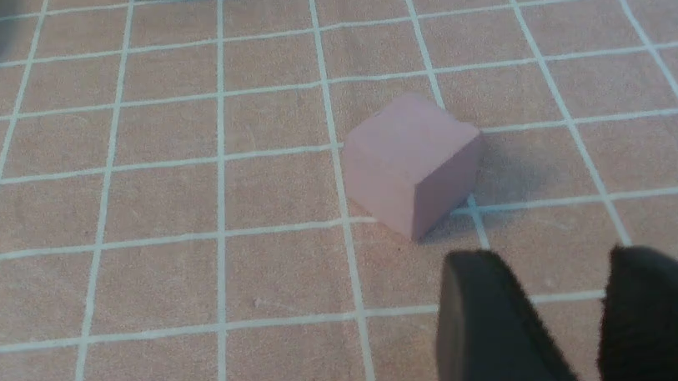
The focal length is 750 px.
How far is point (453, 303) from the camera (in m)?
0.096
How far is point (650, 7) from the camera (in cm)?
36.1
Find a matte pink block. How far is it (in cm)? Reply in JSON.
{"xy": [413, 150], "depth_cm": 26.3}
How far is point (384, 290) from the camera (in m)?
0.267
